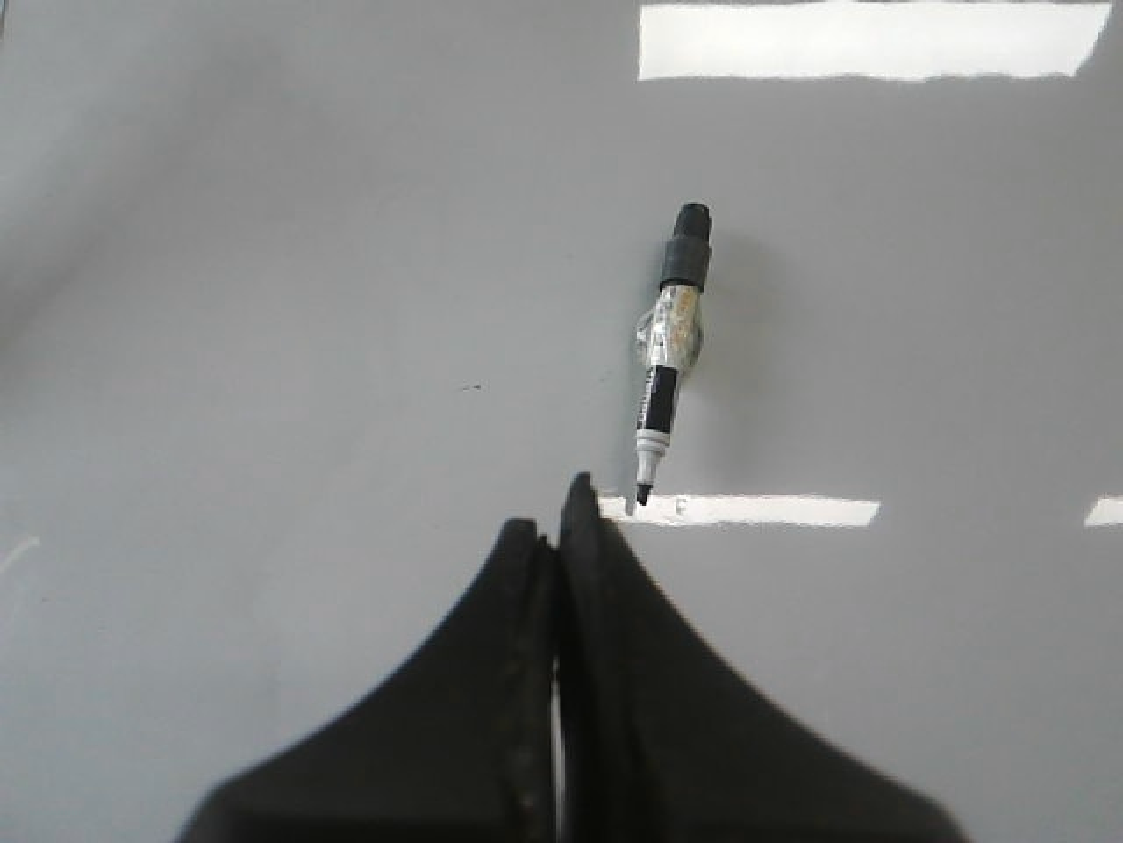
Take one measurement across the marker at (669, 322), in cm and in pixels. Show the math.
Real span: about 12.0 cm
Endpoints: (655, 474), (681, 210)
Span in pixels = sqrt((681 - 655)^2 + (474 - 210)^2) = 265 px
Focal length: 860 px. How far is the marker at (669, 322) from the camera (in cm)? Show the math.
Depth = focal length * real span / span in pixels = 860 * 12.0 / 265 = 38.9 cm
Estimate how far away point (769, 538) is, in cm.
37.5
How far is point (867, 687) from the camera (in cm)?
36.2
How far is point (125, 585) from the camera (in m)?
0.359
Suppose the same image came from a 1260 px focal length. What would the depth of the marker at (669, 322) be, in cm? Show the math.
Depth = focal length * real span / span in pixels = 1260 * 12.0 / 265 = 57.1 cm
